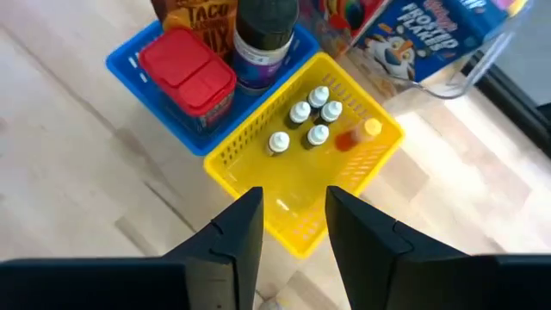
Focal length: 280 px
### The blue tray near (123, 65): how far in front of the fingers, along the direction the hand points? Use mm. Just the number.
148

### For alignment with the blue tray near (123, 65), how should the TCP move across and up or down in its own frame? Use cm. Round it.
left: 14, up: 4

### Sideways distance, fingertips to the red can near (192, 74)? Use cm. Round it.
left: 7

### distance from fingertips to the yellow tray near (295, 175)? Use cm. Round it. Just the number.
18

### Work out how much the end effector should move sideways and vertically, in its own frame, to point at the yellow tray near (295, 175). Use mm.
right: 11, down: 67

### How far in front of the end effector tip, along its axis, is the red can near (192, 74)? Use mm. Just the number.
117

